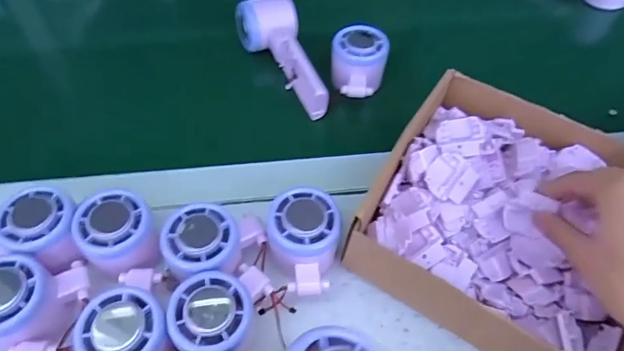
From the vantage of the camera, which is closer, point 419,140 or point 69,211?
point 69,211

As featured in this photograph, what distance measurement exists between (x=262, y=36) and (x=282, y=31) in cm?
2.2

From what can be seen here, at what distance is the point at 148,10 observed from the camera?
2.624 ft

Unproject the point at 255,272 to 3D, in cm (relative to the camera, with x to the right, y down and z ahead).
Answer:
(-4.2, 7.2, 35.1)

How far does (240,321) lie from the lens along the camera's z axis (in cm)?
31.0

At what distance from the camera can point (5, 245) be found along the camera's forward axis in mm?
336

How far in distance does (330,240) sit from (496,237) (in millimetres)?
136

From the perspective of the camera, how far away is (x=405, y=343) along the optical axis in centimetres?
36.0

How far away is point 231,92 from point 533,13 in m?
0.506

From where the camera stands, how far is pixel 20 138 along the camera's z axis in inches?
25.48

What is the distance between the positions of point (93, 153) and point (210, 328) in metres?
0.496

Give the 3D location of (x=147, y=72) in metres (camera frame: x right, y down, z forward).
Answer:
(-0.292, -0.183, 0.836)

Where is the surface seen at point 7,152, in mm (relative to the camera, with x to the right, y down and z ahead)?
(-407, -31, 625)

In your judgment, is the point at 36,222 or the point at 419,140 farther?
the point at 419,140

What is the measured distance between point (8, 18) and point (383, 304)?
25.31 inches

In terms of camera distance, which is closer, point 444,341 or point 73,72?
point 444,341

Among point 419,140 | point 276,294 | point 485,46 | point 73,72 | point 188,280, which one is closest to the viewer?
point 188,280

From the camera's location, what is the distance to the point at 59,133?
69.3cm

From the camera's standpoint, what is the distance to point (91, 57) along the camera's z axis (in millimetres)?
813

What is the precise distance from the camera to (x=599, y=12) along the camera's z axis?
2.094ft

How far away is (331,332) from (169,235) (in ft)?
0.533

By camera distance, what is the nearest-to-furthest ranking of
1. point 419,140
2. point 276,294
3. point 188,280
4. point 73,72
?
point 188,280 < point 276,294 < point 419,140 < point 73,72

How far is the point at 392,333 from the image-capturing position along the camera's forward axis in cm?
36.3
